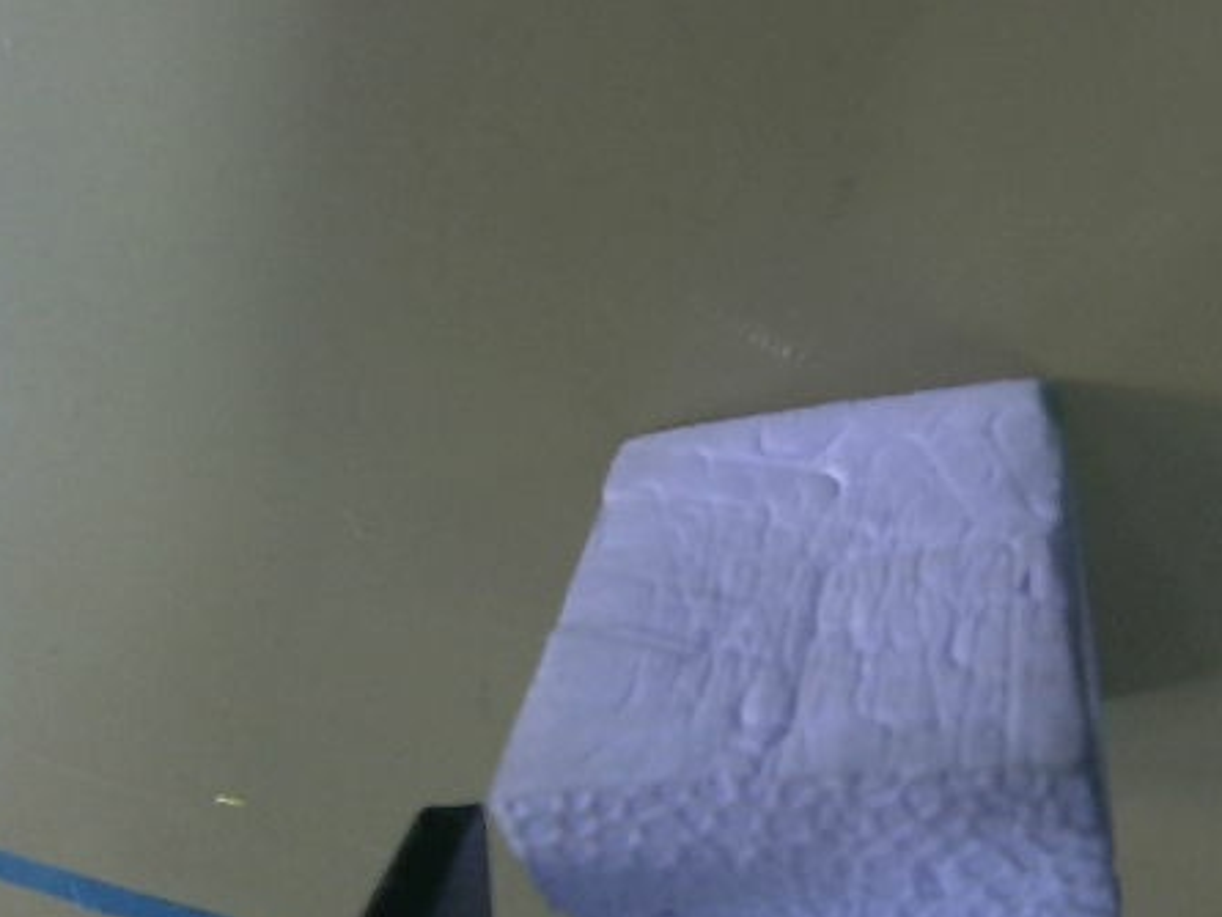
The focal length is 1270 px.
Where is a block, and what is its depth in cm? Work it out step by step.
Pixel: (800, 786)
Opposite edges: (504, 760), (1094, 701)
Span in pixels = sqrt((1094 - 504)^2 + (760 - 701)^2) = 593 px
Real span ≈ 5.6 cm
Depth = focal length * real span / span in pixels = 1270 * 5.6 / 593 = 12.0 cm
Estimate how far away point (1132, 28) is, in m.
0.14
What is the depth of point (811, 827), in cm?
11.3
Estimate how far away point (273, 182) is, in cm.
15.7
